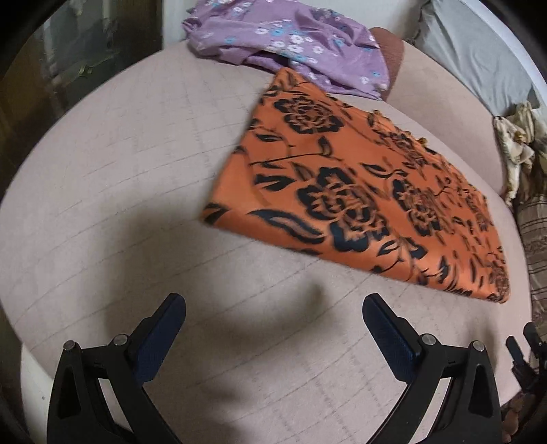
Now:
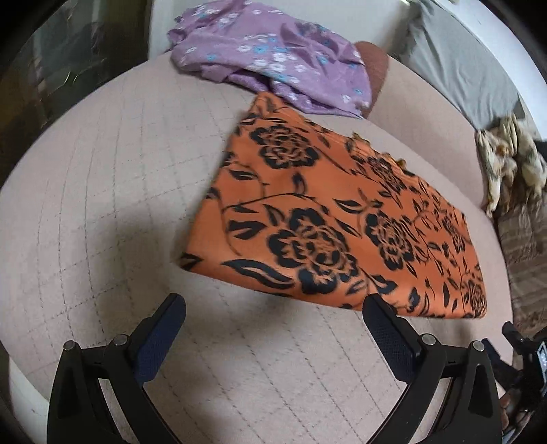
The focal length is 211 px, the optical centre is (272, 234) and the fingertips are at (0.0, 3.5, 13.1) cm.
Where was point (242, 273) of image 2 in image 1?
[270, 224]
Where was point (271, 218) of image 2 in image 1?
[298, 174]
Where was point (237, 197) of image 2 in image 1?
[263, 155]
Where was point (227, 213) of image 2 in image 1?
[254, 167]
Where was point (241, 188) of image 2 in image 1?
[267, 148]
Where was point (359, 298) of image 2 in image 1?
[391, 260]
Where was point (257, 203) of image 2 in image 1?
[283, 161]
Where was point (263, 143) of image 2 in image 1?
[287, 111]
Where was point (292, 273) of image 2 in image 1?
[322, 226]
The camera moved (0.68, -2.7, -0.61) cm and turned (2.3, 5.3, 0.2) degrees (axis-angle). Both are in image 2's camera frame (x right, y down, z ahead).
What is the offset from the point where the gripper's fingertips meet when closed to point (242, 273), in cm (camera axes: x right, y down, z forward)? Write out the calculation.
In image 1: (270, 224)
Lens distortion: small
Corrected for the turn = (270, 224) rotated by (-2.3, -5.3, -0.2) degrees = (250, 232)
Disparity in y = 232 - 273 = -41 px
Pixels from centre = 232 - 234 = -2 px
Depth = (focal length * move down - pixels from centre * move ahead) / disparity = (211 * (-2.7) - (-2) * (-0.61)) / (-41) = (-569.7 - 1.22) / (-41) = -570.92 / (-41) = 13.9 cm
Right of the camera = (x - centre x) * depth / focal length = (242 - 272) * 13.9 / 211 = -2.0 cm
Down from the camera = (y - centre y) * depth / focal length = (273 - 234) * 13.9 / 211 = 2.6 cm
Offset = (right, down, depth) - fingertips = (-2.0, 2.6, 13.9) - (0.0, 3.5, 13.1) = (-2.0, -0.9, 0.8) cm
If I closed now, would that point be between the fingertips? maybe
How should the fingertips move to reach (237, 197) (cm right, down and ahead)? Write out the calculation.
In image 1: (263, 155)
Lens distortion: too large to triangulate
Estimated depth ≈ 16.6 cm
Right of the camera = (x - centre x) * depth / focal length = (237 - 272) * 16.6 / 211 = -2.8 cm
Down from the camera = (y - centre y) * depth / focal length = (197 - 234) * 16.6 / 211 = -2.9 cm
Offset = (right, down, depth) - fingertips = (-2.8, -2.9, 16.6) - (0.0, 3.5, 13.1) = (-2.8, -6.4, 3.5) cm
If I closed now, would that point be between the fingertips? no
